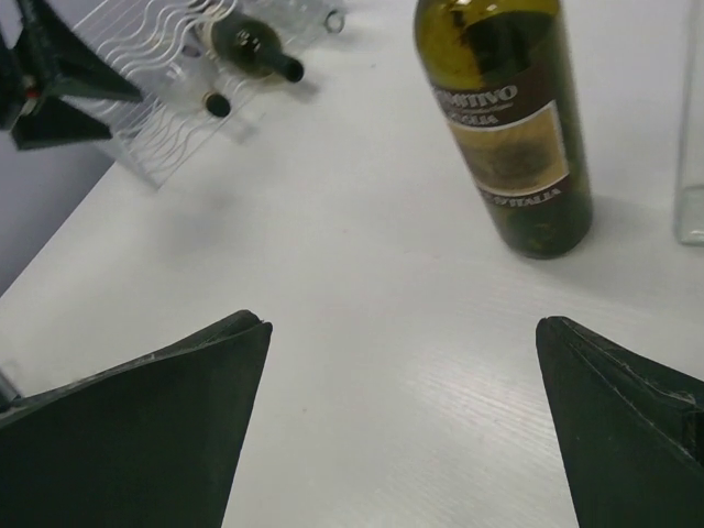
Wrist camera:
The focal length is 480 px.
<question>Is the bottle at pixel (492, 43) less than 3 inches from where the fingers end?</question>
<answer>nope</answer>
